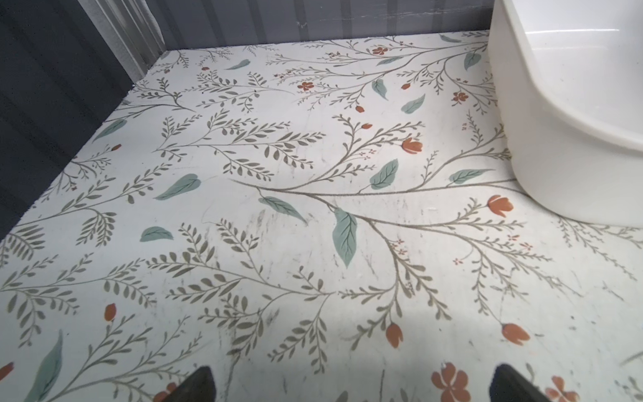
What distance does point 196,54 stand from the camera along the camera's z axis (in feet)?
1.185

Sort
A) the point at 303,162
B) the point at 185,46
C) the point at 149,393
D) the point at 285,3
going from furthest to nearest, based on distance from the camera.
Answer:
the point at 185,46 > the point at 285,3 > the point at 303,162 > the point at 149,393

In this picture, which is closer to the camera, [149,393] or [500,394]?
[500,394]

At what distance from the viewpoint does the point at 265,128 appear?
0.250m

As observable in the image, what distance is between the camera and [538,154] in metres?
0.138

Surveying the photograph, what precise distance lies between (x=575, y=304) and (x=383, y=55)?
0.265 metres

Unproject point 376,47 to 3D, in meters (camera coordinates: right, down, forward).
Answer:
(0.062, -0.155, 0.311)

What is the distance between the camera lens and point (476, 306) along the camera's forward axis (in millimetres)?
131

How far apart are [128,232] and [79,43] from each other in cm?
26.2

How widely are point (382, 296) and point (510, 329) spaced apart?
0.063 metres

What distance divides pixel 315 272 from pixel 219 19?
365 mm

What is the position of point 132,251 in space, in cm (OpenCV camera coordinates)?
(-11.7, 3.1, 19.0)

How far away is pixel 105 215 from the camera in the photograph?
21.5cm

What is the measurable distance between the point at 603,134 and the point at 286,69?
0.273 metres

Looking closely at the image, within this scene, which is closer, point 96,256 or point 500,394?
point 500,394

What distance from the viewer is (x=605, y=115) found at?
0.191m

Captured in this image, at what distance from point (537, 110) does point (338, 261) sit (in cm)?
12.6

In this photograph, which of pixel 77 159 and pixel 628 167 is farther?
pixel 77 159

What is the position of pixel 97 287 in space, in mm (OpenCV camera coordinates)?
(-129, 48, 178)

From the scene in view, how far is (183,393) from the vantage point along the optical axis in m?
0.081

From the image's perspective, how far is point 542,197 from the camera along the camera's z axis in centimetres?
14.9

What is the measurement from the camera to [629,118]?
0.607 ft

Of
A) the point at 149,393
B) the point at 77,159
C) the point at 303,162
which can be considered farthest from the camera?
the point at 77,159
